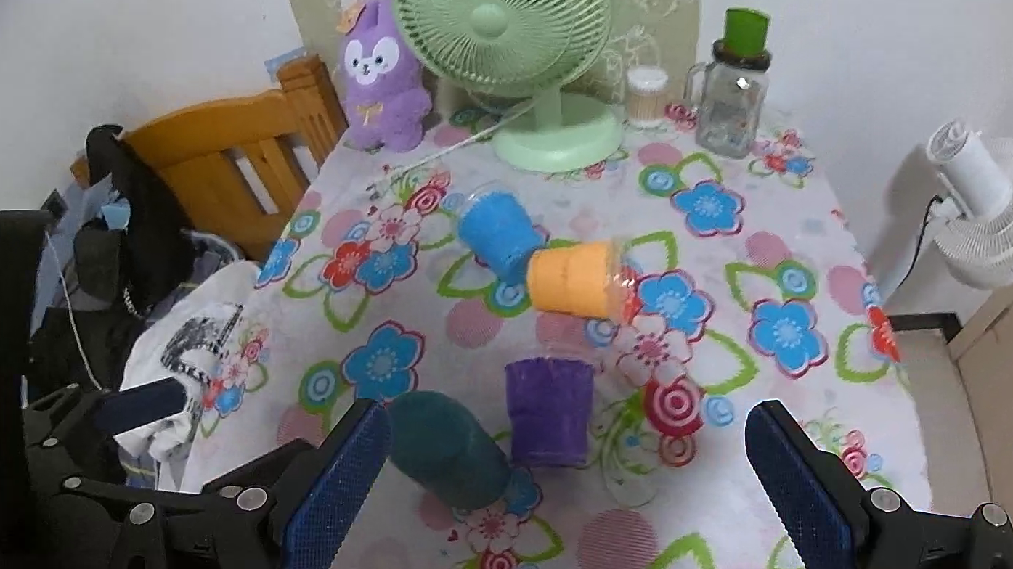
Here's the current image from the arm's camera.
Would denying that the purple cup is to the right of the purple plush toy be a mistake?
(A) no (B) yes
(B) yes
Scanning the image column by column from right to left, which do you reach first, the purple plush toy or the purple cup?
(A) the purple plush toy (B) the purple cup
(B) the purple cup
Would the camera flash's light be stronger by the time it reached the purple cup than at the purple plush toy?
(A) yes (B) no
(A) yes
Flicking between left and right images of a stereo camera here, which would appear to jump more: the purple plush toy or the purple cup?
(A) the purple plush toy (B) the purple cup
(B) the purple cup
